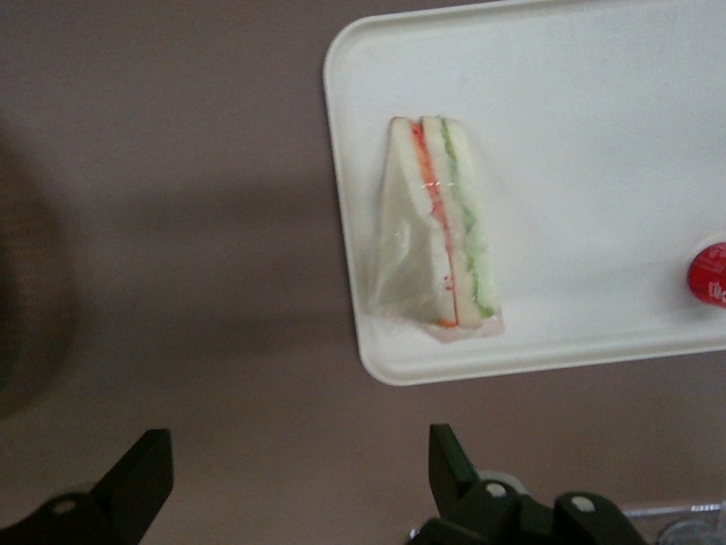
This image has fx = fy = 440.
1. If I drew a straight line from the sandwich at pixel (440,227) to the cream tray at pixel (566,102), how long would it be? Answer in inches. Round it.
Somewhere around 5 in.
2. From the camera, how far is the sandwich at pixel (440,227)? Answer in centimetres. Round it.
Close to 30 cm.
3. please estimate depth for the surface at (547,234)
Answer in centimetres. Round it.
Depth: 33 cm.
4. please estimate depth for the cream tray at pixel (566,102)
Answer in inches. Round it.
I'd say 12 in.
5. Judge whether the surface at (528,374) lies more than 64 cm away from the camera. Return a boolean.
False
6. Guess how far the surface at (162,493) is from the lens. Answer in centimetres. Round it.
It's roughly 14 cm from the lens.
